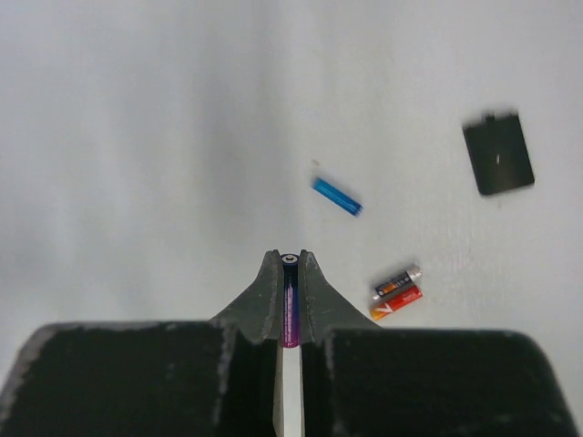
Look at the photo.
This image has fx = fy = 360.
Q1. Pixel <263, 28>: more than 5 in from the lens or not?
A1. Yes.

Q2. Is pixel <79, 89> more than 20 in from where the picture was taken?
A2. No.

Q3. depth of pixel <132, 266>
(Unit: inches)
A3. 13.2 in.

